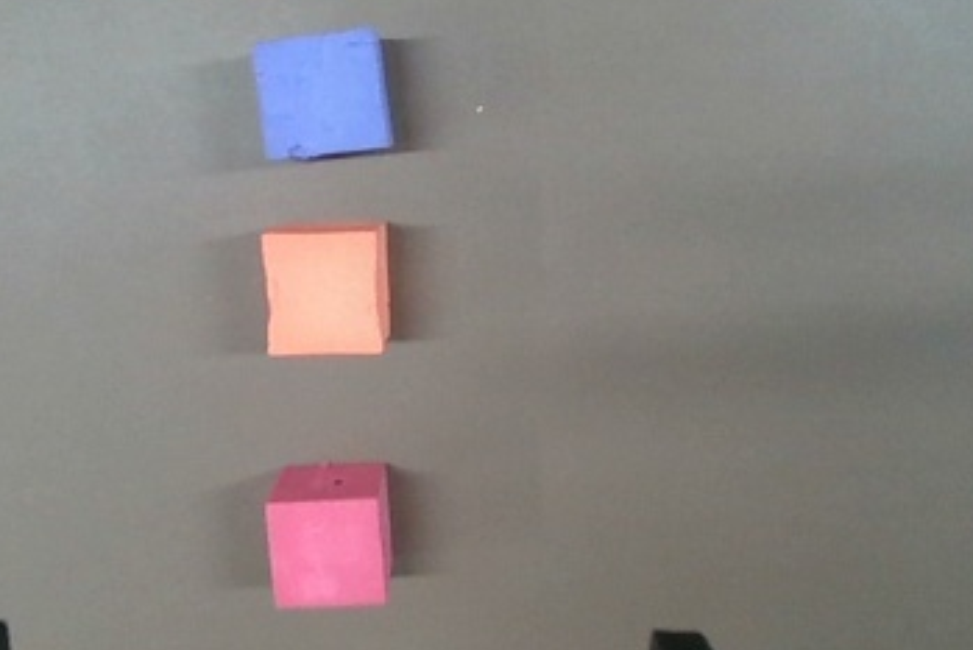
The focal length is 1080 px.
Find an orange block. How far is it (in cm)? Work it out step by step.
Position in the image: (330, 294)
Edge pixels: (326, 224), (326, 355)
Size in the image = 355 - 224 = 131 px
True size ≈ 6.7 cm
Depth = focal length · true size / size in the image = 1080 · 6.7 / 131 = 55.2 cm
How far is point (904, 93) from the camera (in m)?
0.578
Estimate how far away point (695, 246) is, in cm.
59.5
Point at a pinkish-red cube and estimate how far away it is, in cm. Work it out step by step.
Position in the image: (330, 534)
Edge pixels: (328, 464), (328, 606)
Size in the image = 606 - 464 = 142 px
True size ≈ 7.7 cm
Depth = focal length · true size / size in the image = 1080 · 7.7 / 142 = 58.6 cm
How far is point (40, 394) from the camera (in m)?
0.625
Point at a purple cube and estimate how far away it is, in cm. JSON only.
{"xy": [324, 96], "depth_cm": 53.3}
